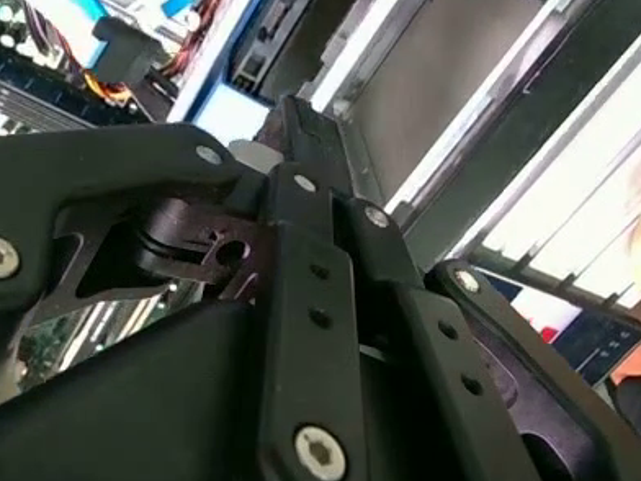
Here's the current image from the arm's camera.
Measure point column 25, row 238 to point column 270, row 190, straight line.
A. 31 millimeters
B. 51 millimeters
B. 51 millimeters
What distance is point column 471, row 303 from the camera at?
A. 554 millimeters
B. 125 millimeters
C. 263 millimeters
B. 125 millimeters
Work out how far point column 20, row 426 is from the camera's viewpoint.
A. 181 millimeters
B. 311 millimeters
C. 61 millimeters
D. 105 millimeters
C. 61 millimeters
